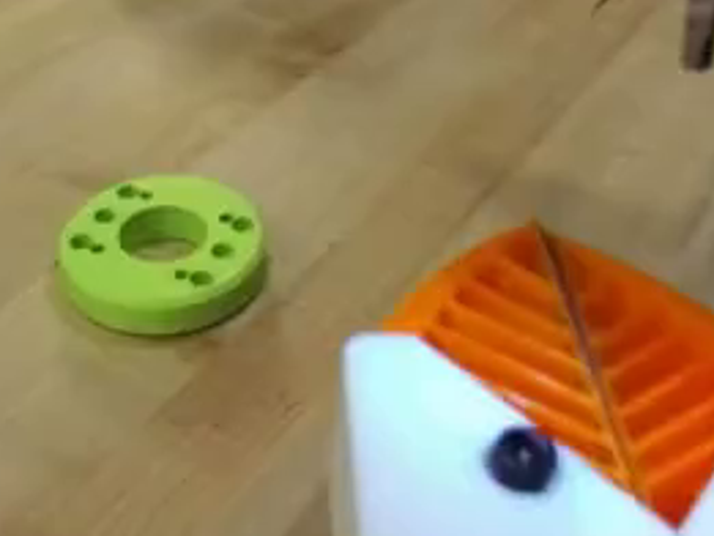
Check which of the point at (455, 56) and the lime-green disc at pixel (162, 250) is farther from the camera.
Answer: The point at (455, 56)
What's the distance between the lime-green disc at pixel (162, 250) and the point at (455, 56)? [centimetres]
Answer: 24.2cm
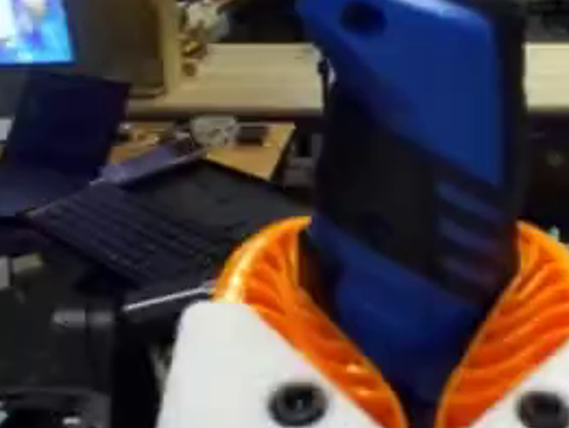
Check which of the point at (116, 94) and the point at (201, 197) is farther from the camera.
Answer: The point at (116, 94)
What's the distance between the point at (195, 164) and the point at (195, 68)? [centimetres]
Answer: 136.2cm
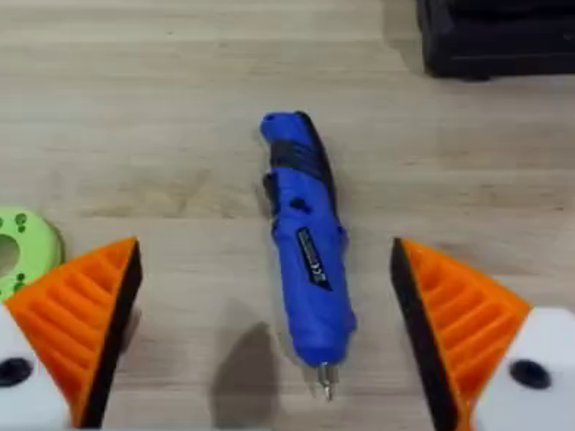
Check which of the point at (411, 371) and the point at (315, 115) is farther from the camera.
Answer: The point at (315, 115)
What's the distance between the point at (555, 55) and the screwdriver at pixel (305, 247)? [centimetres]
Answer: 27.8cm
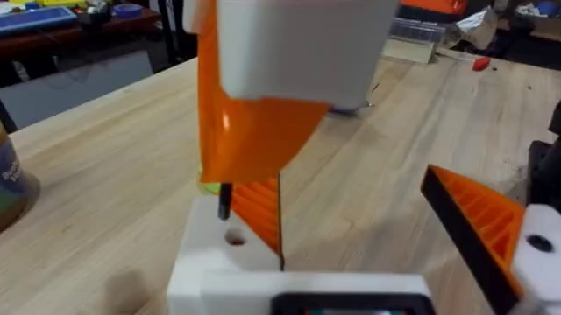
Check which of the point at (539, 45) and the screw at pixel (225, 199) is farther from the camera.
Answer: The point at (539, 45)
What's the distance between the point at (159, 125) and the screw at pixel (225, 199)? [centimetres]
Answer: 42.5cm
